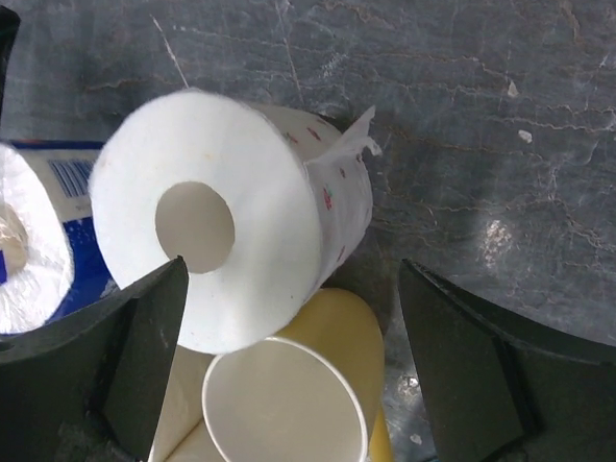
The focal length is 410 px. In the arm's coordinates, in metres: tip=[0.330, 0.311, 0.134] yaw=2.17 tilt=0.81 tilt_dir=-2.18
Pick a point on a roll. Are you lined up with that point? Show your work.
Roll: pixel (253, 191)
Going straight down, the gripper lands at: (296, 266)
Offset right in the picture ≈ -0.016 m
Offset up in the picture ≈ 0.028 m
Picture right, in the arm's axes = (cos(yaw), sin(yaw)) = (cos(2.17), sin(2.17)) = (-0.564, 0.826)
Picture up, in the arm's axes = (-sin(yaw), cos(yaw)) = (-0.826, -0.564)
Move = offset right * picture right + offset up * picture up = -0.016 * (-0.564, 0.826) + 0.028 * (-0.826, -0.564) = (-0.014, -0.029) m
Goal = tip + move = (0.330, 0.311) + (-0.014, -0.029) = (0.316, 0.282) m
Distance to move = sqrt((-0.014)^2 + (-0.029)^2) = 0.032 m
Lined up (within 0.02 m)? 0.032 >= 0.02, so no
